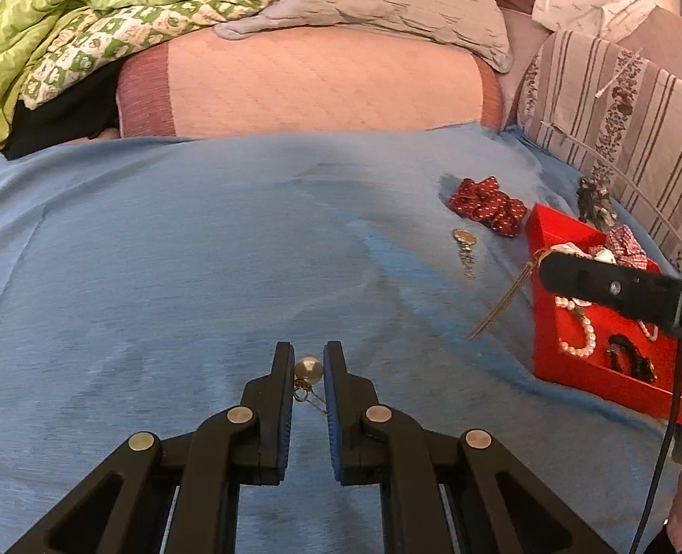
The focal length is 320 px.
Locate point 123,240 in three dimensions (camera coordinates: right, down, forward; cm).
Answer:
(-19.8, -3.3, 24.5)

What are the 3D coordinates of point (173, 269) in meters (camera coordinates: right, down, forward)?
(-0.134, -0.005, 0.233)

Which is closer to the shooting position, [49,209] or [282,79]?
[49,209]

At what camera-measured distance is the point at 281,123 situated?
48.3 cm

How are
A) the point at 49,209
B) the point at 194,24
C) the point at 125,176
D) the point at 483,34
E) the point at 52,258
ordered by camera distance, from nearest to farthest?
the point at 52,258 → the point at 49,209 → the point at 125,176 → the point at 194,24 → the point at 483,34

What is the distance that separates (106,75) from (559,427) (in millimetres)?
723

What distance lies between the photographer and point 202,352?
18.9cm

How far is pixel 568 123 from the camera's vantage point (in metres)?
0.516

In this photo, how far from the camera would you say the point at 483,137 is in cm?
58.1

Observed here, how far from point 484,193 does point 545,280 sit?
260 mm

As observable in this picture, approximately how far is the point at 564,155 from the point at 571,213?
0.262 meters

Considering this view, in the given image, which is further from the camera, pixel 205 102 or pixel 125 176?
pixel 205 102

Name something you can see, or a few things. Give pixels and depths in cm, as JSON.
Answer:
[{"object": "pearl earring", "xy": [308, 368], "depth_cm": 12.1}]

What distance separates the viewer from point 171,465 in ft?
0.200

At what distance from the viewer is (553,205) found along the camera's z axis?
41.7 centimetres

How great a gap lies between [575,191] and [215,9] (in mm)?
698

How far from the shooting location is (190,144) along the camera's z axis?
40.9cm

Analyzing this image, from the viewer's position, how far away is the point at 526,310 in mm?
261
